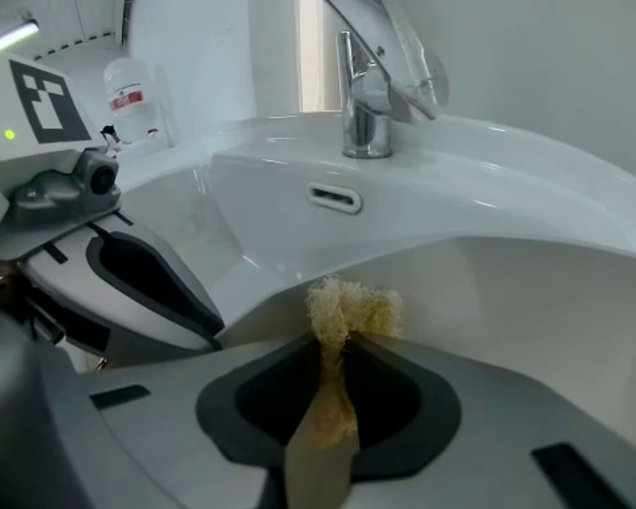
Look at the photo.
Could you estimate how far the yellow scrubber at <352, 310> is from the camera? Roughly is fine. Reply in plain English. It's 12 centimeters away.
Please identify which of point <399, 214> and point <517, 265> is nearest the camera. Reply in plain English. Point <517, 265> is closer.
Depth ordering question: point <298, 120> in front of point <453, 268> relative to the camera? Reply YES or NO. NO.
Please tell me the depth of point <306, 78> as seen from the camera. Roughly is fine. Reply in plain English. Its depth is about 32 centimeters.
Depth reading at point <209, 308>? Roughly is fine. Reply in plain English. The camera is 12 centimeters from point <209, 308>.
